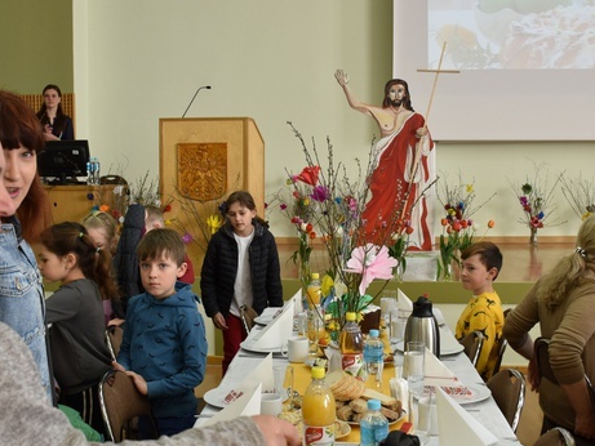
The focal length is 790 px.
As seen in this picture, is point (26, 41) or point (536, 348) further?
point (26, 41)

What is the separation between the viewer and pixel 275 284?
5.20 metres

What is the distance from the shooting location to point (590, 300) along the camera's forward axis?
9.46 ft

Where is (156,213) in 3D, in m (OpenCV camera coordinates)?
(-0.91, -0.06, 5.11)

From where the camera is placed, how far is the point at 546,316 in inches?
126

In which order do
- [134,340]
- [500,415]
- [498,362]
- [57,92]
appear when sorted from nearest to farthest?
[500,415] → [134,340] → [498,362] → [57,92]

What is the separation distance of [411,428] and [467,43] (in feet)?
25.4

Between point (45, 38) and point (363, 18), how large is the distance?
3.68 m

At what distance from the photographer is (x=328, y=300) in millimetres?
3045

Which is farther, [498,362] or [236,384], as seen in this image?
[498,362]

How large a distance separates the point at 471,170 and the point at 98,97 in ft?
14.8

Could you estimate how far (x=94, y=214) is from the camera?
4.44m

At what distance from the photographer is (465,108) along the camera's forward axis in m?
9.07

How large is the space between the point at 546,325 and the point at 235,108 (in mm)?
6689

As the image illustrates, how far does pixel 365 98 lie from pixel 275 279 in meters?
4.58

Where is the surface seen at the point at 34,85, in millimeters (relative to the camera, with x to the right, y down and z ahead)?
(-3031, -1583, 9149)

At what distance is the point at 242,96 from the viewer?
937 centimetres

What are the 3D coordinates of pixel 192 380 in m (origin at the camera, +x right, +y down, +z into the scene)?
(-0.38, 0.57, 2.89)

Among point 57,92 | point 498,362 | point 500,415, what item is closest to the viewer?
point 500,415

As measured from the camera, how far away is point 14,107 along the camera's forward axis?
1.67 metres

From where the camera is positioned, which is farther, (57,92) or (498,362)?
(57,92)

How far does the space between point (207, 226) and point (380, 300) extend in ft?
8.19

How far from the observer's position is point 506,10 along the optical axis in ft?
29.8
